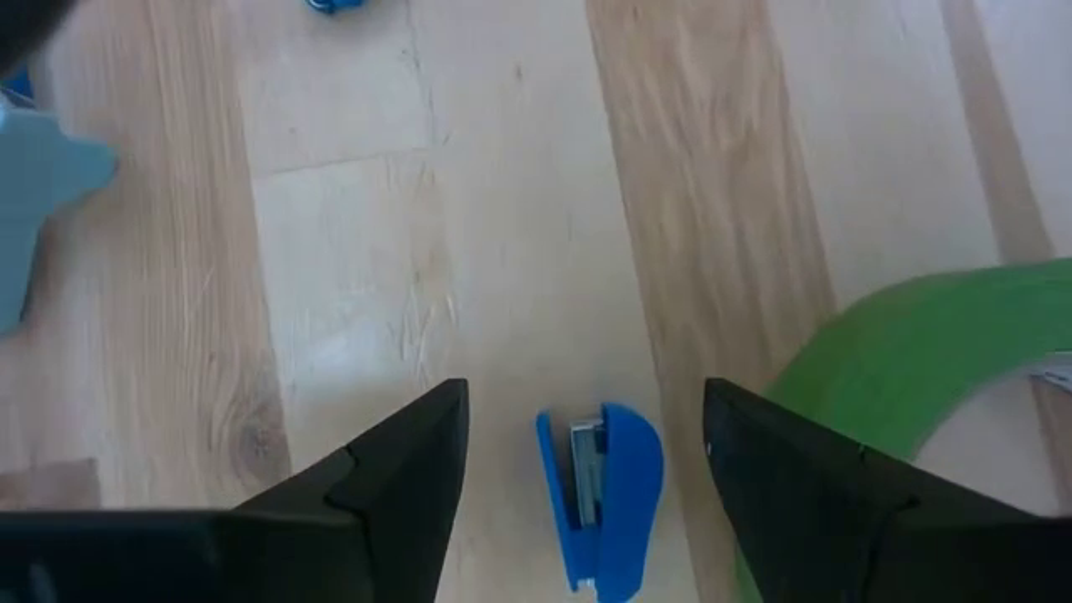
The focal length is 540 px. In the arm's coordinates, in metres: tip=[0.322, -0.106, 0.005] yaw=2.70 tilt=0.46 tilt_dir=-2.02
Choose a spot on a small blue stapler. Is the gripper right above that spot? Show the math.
Small blue stapler: pixel (598, 496)
Spot straight below the gripper: (582, 397)
Offset right in the image: about 0.003 m
Offset up in the image: about -0.020 m
Image right, in the arm's axes = (cos(yaw), sin(yaw)) = (cos(2.70), sin(2.70)) = (-0.904, 0.427)
Image up, in the arm's axes = (-sin(yaw), cos(yaw)) = (-0.427, -0.904)
Move = offset right * image right + offset up * image up = 0.003 * (-0.904, 0.427) + (-0.020) * (-0.427, -0.904) = (0.006, 0.019) m
Target = tip + move = (0.322, -0.106) + (0.006, 0.019) = (0.328, -0.087) m
Distance to move = sqrt(0.006^2 + 0.019^2) = 0.01992 m
Lined up (within 0.02 m)? 0.01992 < 0.02, so yes
